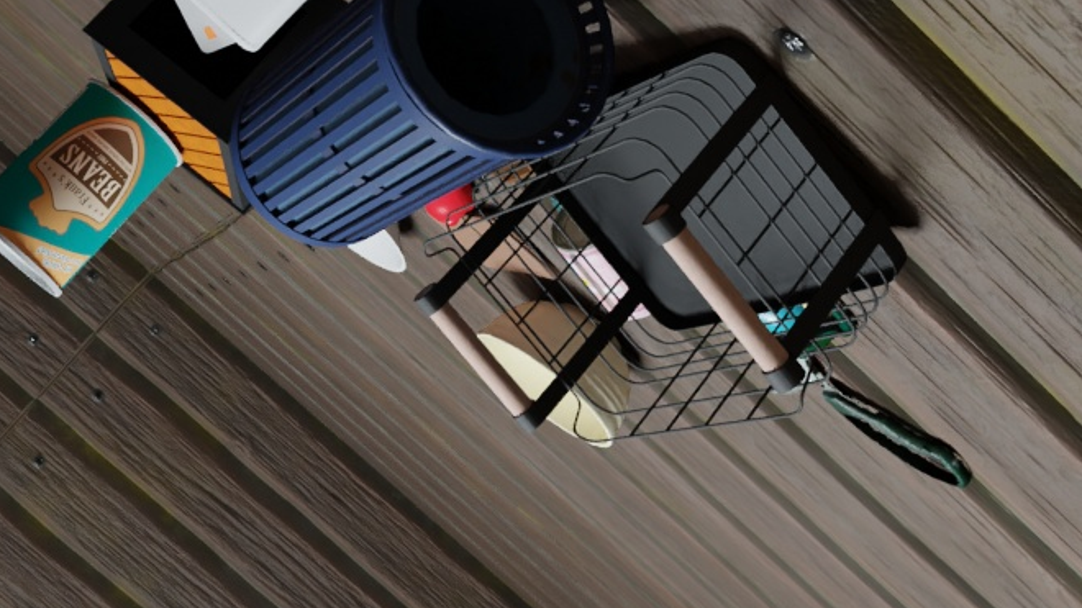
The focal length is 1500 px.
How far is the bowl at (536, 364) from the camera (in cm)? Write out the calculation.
Endpoints: (505, 312), (619, 437)
Physical span ~ 14.9 cm
Apparent span = sqrt((619 - 505)**2 + (437 - 312)**2) = 169 px
Depth = focal length * physical span / apparent span = 1500 * 14.9 / 169 = 132.2 cm
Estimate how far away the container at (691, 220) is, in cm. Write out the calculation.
Endpoints: (489, 391), (843, 148)
Physical span ~ 23.8 cm
Apparent span = sqrt((843 - 489)**2 + (391 - 148)**2) = 429 px
Depth = focal length * physical span / apparent span = 1500 * 23.8 / 429 = 83.2 cm
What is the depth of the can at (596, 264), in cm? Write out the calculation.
Endpoints: (554, 211), (644, 320)
Physical span ~ 9.7 cm
Apparent span = sqrt((644 - 554)**2 + (320 - 211)**2) = 141 px
Depth = focal length * physical span / apparent span = 1500 * 9.7 / 141 = 103.2 cm
